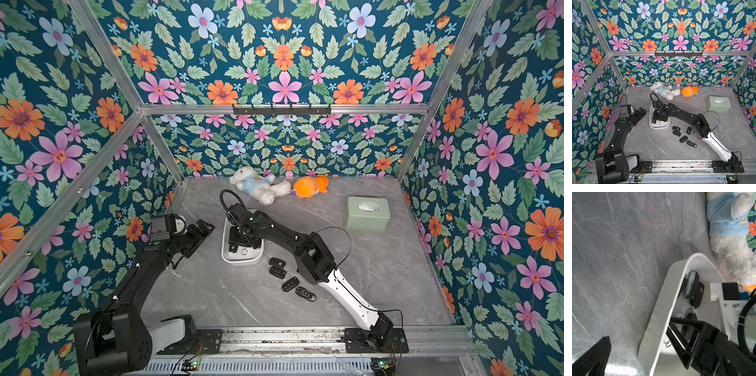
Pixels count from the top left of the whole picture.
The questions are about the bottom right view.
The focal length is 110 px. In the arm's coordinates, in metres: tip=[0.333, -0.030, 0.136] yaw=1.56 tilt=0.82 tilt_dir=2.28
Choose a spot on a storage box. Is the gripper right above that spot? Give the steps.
Storage box: at (662, 301)
Where the gripper would land: (621, 313)
Gap right in the image: about 0.064 m
Gap up in the image: about 0.016 m
Image right, in the arm's axes = (cos(yaw), sin(yaw)) = (cos(1.56), sin(1.56)) = (0.011, 1.000)
Image up, in the arm's axes = (-sin(yaw), cos(yaw)) = (-1.000, 0.011)
Move = gap right * image right + gap up * image up = 0.064 * (0.011, 1.000) + 0.016 * (-1.000, 0.011) = (-0.015, 0.064) m
Target = tip + move = (0.333, -0.030) + (-0.015, 0.064) = (0.318, 0.034) m
Length of the move = sqrt((-0.015)^2 + 0.064^2) = 0.066 m
Lined up (within 0.02 m)? 0.066 >= 0.02, so no
